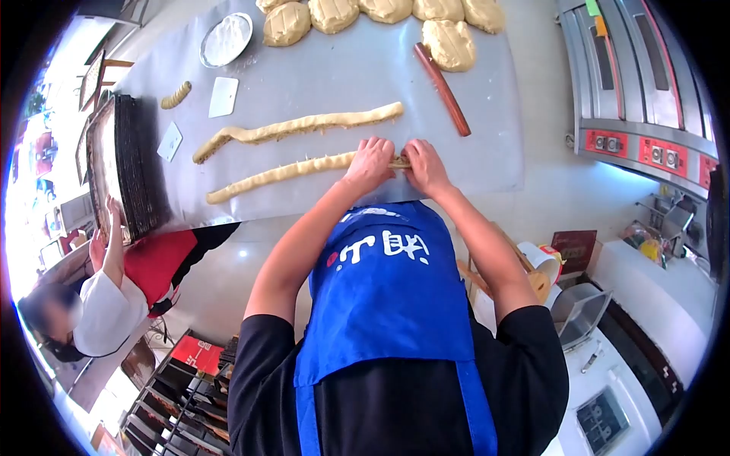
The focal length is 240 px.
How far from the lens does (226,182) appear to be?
0.609 metres

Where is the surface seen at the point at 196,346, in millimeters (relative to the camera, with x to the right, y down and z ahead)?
(-1701, 1222, 1637)

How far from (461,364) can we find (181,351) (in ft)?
8.561

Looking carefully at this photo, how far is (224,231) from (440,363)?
1224 mm

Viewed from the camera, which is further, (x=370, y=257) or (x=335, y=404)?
(x=370, y=257)

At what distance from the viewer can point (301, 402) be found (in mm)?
185

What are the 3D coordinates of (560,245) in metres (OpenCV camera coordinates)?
(1.602, 0.181, 1.458)

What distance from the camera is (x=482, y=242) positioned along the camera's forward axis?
16.95 inches

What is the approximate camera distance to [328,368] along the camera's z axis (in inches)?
8.07

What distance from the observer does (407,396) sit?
17.5cm

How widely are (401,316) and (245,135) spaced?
57.7cm

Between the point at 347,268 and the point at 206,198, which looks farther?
the point at 206,198

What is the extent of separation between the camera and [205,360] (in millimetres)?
1496

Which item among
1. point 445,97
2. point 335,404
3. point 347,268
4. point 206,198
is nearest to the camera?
point 335,404

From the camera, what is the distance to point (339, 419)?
16.1cm

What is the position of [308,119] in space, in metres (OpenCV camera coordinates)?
(-0.147, -0.259, 0.530)

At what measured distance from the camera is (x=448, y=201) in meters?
0.487

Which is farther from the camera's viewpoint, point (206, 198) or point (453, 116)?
point (206, 198)

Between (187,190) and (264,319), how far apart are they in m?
0.592

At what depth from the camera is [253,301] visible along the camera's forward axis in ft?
1.063

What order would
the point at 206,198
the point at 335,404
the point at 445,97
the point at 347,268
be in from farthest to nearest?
the point at 206,198
the point at 445,97
the point at 347,268
the point at 335,404

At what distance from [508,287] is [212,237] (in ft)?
3.996

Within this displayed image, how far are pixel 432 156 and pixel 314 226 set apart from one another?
0.995 ft
